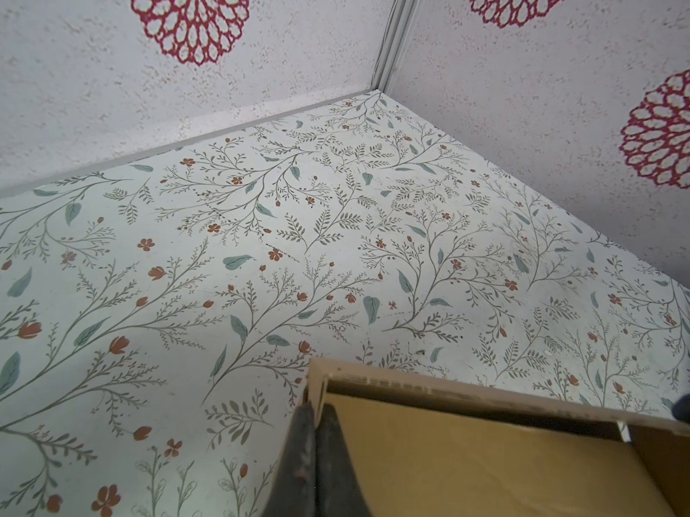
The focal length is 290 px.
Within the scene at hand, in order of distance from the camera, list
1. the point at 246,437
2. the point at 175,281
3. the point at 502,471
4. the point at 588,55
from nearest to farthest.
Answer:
the point at 502,471, the point at 246,437, the point at 175,281, the point at 588,55

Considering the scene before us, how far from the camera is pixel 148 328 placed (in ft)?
0.80

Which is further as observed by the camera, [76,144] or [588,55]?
[588,55]

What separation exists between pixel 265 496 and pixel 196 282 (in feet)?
0.60

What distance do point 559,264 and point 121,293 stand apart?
55.0 centimetres

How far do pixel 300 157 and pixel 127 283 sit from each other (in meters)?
0.28

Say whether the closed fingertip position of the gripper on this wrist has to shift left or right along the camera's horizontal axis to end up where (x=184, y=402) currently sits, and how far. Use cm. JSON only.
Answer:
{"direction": "left", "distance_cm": 11.9}

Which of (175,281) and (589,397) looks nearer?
(175,281)

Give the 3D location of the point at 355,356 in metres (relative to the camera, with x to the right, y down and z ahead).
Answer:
(0.008, 0.088, 0.282)

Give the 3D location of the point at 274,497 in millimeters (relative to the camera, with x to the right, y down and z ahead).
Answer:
(-15, 47, 59)

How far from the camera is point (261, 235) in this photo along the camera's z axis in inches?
13.08

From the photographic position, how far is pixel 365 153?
0.48 meters

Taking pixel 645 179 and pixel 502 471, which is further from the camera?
pixel 645 179

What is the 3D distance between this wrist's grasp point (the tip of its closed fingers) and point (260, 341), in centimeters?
18.4

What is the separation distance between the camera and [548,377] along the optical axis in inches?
12.99

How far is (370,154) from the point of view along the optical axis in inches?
19.16

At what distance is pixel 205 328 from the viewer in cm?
25.7

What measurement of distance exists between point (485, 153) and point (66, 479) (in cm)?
76.9

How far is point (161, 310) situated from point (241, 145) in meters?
0.26

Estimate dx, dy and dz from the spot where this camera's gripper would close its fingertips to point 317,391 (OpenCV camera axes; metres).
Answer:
(0.000, -0.011, -0.006)

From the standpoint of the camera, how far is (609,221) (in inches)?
22.45

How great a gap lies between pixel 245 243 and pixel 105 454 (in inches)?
8.02

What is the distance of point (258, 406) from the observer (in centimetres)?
23.4

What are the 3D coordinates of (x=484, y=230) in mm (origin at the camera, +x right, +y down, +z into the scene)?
(203, -39, 448)

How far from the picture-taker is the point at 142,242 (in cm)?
28.7

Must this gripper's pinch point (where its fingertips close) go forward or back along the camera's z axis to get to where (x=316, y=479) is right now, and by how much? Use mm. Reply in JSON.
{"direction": "back", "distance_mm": 24}

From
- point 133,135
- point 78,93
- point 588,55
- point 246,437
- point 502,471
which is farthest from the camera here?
point 588,55
